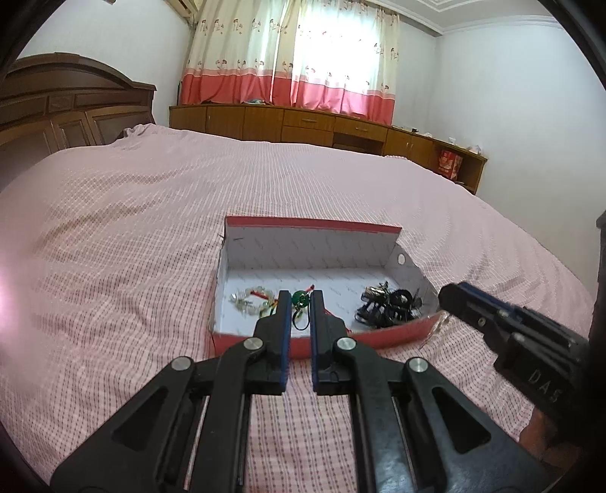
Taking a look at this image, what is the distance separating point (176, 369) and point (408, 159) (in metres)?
2.67

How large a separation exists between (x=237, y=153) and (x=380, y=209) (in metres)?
0.66

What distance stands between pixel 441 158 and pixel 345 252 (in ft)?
7.52

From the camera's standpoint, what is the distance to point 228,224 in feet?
1.00

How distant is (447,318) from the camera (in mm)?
286

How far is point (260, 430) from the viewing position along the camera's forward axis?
14.8cm

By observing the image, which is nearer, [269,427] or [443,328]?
[269,427]

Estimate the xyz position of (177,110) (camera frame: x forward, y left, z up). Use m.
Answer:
(1.766, 1.174, 1.273)

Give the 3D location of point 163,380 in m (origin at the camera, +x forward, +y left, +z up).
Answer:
(0.055, 0.043, -0.044)

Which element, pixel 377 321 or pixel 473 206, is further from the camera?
pixel 473 206

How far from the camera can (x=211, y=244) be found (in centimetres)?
37.6

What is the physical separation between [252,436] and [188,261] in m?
0.26

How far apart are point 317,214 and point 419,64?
10.162 ft

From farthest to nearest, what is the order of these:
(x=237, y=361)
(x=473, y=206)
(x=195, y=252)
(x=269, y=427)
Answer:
1. (x=473, y=206)
2. (x=195, y=252)
3. (x=269, y=427)
4. (x=237, y=361)

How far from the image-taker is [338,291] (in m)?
0.33

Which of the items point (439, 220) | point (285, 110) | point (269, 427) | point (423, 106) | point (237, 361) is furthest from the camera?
point (423, 106)

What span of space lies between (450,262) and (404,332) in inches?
10.94

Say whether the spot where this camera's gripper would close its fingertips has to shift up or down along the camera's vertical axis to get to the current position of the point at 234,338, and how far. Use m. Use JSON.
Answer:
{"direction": "down", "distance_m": 0.052}

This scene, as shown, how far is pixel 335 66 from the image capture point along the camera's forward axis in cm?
205.0

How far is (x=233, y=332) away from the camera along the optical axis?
0.802ft

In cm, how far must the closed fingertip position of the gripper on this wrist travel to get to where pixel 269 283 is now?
20.2

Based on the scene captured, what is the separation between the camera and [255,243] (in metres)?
0.33

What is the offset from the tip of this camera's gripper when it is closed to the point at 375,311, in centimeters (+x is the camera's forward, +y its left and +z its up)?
(13.9, -9.5, -5.1)

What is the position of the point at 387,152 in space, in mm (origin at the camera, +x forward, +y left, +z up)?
(2270, -959, 977)

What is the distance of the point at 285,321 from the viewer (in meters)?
0.09

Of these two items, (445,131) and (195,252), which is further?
(445,131)

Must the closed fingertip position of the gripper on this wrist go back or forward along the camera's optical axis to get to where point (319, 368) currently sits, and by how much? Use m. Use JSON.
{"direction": "back", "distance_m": 0.060}
